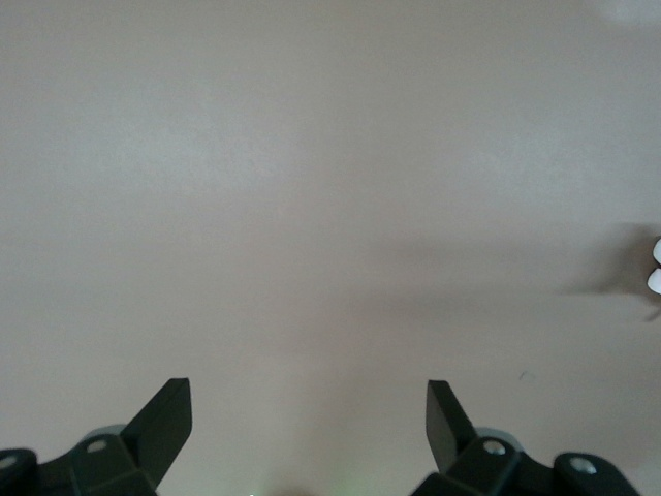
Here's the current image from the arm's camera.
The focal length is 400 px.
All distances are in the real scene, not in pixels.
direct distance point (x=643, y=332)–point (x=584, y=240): 8 inches
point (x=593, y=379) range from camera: 27 inches
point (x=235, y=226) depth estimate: 25 inches
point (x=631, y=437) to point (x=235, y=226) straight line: 31 inches
